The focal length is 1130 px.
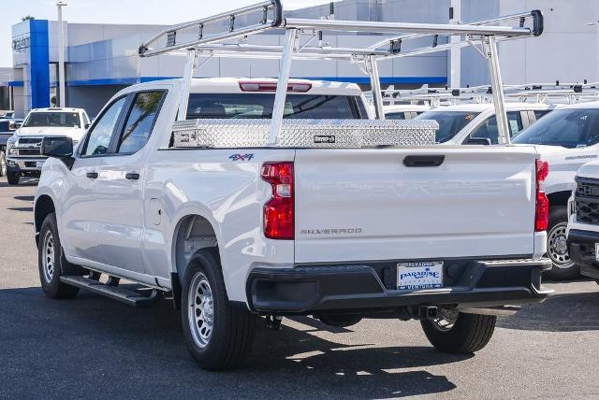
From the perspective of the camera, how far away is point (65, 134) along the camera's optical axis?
27.6 m

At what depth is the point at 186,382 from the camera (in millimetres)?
7309

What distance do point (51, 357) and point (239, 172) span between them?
2.11m

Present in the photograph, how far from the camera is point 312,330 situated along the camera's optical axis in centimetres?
929

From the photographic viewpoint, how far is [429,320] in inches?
328

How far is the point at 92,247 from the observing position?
979 cm

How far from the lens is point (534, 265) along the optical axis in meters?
7.38

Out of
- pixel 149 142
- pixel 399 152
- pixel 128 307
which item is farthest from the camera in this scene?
pixel 128 307

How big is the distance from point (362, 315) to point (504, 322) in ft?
9.42

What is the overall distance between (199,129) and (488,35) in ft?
7.06

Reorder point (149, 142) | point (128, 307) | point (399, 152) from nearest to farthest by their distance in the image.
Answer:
point (399, 152) → point (149, 142) → point (128, 307)

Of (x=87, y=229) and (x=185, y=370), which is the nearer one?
(x=185, y=370)

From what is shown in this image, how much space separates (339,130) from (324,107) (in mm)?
1483

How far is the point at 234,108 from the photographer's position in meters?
9.18

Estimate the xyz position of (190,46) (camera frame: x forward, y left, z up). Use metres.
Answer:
(8.54, 0.82, 1.16)

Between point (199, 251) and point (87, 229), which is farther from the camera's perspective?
point (87, 229)

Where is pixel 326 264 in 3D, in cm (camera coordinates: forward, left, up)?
(687, -16, -40)

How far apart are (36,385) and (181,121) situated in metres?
2.28

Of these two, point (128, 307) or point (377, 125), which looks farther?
point (128, 307)

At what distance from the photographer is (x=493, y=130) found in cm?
1634

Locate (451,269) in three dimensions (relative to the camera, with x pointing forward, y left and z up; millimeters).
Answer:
(7242, -975, -447)

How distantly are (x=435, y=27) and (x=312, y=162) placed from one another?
4.56 ft

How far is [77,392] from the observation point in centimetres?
700
